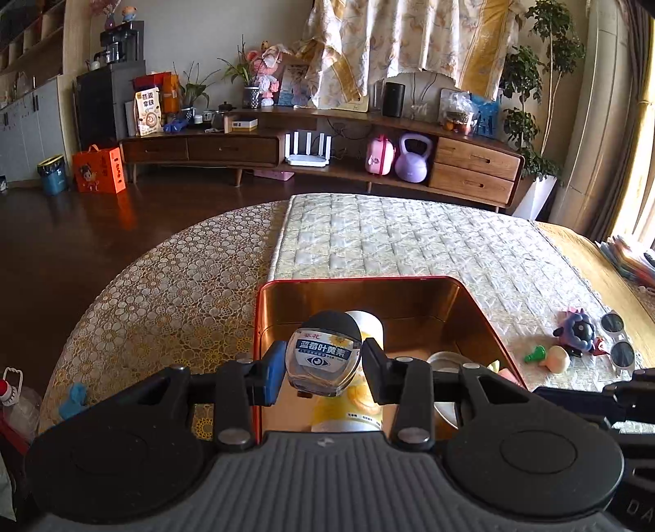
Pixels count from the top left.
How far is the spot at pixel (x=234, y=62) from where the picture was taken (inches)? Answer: 60.8 in
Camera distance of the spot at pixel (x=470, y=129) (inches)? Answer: 56.8 in
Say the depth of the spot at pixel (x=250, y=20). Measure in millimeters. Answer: 1366 mm
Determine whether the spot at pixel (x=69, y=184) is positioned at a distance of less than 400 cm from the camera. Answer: yes
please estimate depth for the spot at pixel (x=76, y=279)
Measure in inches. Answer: 40.3 in
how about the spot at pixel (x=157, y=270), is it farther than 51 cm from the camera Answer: no
